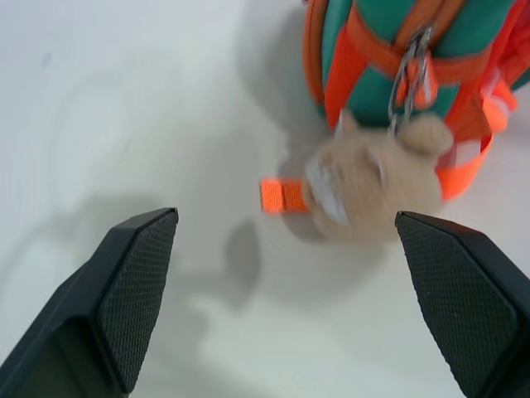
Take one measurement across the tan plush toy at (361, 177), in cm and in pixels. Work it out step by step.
Real size ≈ 6.2 cm
Opposite edges: (302, 177), (438, 179)
Apparent size = √((438 − 302)² + (179 − 177)²) = 136 px
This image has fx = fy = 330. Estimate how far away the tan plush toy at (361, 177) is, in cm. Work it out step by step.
Distance = focal length × real size / apparent size = 330 × 6.2 / 136 = 15.0 cm
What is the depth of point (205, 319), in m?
0.19
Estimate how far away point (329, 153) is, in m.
0.15
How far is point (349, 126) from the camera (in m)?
0.16
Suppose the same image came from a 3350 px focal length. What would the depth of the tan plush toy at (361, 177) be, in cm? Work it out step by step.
Distance = focal length × real size / apparent size = 3350 × 6.2 / 136 = 152.7 cm
